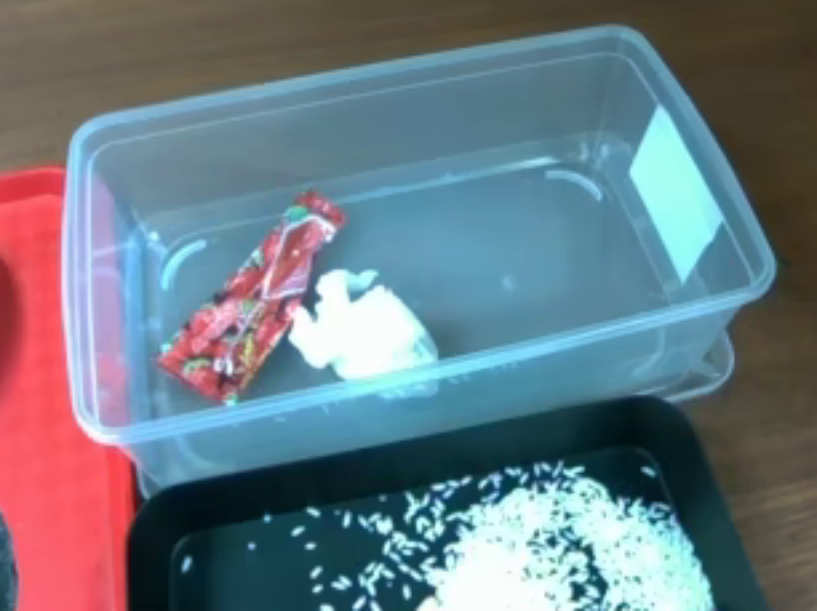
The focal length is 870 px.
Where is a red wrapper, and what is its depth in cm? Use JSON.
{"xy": [249, 305], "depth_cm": 47.3}
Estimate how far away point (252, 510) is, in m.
0.42
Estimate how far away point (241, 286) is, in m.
0.48
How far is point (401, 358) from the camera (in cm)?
43.8
